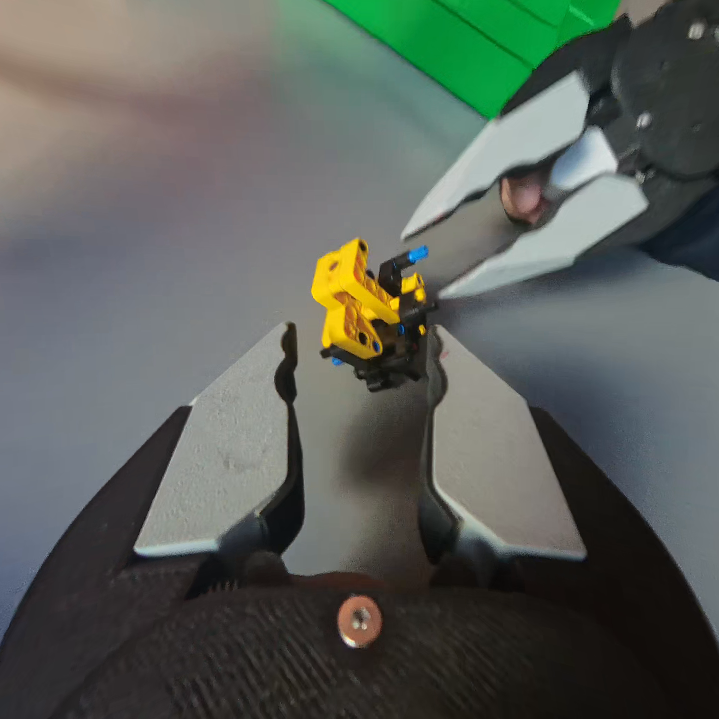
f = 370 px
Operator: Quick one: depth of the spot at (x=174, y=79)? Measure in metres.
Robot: 0.252 metres
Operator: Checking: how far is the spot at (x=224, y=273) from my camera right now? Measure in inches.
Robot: 7.6 inches
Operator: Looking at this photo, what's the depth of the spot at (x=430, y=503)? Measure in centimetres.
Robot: 7.1 centimetres
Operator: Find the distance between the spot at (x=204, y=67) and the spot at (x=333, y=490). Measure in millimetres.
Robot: 300 millimetres
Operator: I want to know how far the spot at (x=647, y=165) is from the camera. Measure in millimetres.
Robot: 175 millimetres
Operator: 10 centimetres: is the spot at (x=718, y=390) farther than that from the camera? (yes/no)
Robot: Yes
